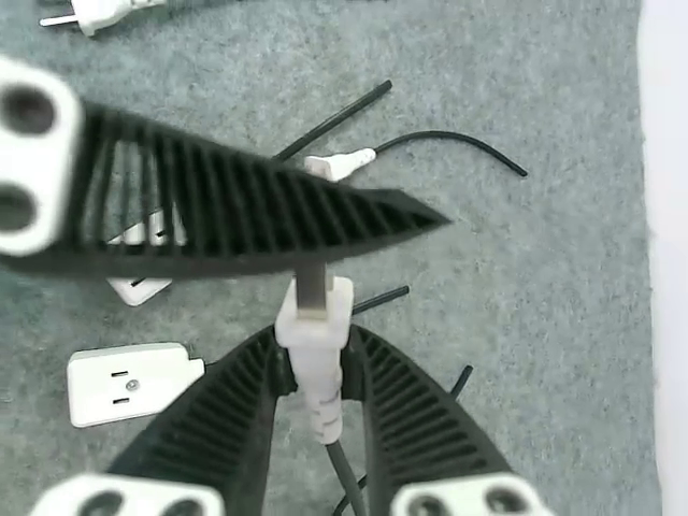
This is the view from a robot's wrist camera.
Input: Range to the white plug near (310, 316)?
Output: 4.5in.
Input: Range to the spot at pixel (520, 152)?
Output: 12.9in.
Input: Range to the spot at pixel (323, 31)?
Output: 10.5in.
Input: Range to the spot at pixel (441, 89)?
Output: 11.8in.
Input: Range to the spot at pixel (579, 223)?
Output: 14.0in.
Input: Range to the spot at pixel (289, 109)?
Output: 10.2in.
Input: As seen in the photo, which lies farther from the camera: the spot at pixel (546, 304) or the spot at pixel (403, 411)?
Output: The spot at pixel (546, 304).
Input: How far from the white plug near (310, 316) is the spot at pixel (289, 109)?
Output: 6.9in.
